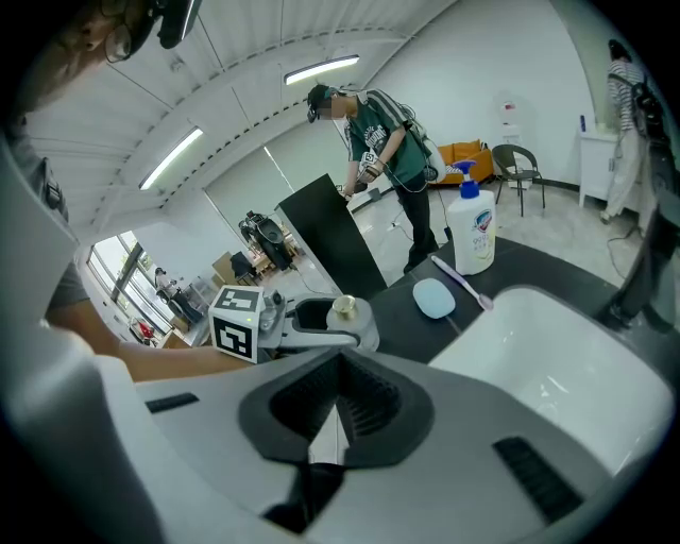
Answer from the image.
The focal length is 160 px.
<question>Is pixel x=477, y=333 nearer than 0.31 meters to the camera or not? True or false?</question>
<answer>True</answer>
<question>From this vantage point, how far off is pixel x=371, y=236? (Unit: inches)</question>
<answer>Pixel x=371, y=236 sits about 90.2 inches away.</answer>
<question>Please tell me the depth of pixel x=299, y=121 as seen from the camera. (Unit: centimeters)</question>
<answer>I'd say 266.5 centimeters.</answer>
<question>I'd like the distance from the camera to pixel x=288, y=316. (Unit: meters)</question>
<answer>It's about 0.232 meters away.</answer>
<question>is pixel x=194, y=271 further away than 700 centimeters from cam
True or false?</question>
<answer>False</answer>
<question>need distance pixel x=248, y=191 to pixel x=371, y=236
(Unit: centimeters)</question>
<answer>288.3 centimeters or so.</answer>
